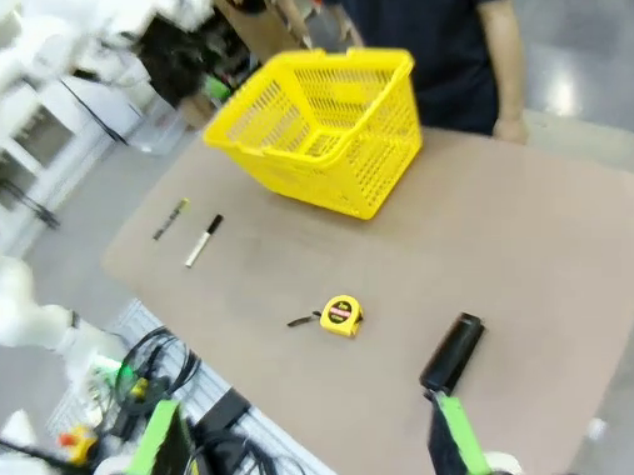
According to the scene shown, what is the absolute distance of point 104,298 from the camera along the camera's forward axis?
267.5 cm

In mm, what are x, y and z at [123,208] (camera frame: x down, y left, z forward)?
(-241, 1484, 3278)

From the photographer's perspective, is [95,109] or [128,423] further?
[95,109]

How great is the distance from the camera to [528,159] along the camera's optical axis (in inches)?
27.41

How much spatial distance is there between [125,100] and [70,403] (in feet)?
12.157

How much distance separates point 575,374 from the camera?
0.474 metres

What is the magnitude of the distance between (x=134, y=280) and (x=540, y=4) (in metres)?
2.887

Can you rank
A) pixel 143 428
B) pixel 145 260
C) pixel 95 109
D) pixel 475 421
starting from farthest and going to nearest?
pixel 95 109 → pixel 145 260 → pixel 143 428 → pixel 475 421

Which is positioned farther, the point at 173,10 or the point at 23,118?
the point at 23,118

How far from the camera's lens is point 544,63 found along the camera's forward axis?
2122 mm

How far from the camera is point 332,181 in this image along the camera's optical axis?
679 mm

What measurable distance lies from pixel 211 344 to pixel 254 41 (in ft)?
6.171

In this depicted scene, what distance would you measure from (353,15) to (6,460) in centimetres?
148.3

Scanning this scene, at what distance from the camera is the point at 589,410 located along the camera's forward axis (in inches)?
17.33

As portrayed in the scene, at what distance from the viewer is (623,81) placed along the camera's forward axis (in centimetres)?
181.3

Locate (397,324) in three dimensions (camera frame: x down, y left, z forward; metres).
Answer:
(0.123, -0.115, 0.637)

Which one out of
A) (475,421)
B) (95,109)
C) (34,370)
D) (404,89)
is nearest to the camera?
(475,421)

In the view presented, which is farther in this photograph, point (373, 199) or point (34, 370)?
point (34, 370)

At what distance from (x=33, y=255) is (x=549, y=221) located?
4428 mm

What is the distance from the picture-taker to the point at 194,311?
0.852m

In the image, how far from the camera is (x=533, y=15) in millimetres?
2420

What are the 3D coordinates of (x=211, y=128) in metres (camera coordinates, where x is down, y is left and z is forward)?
(-0.211, 0.199, 0.841)

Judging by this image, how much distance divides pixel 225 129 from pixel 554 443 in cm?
76.4
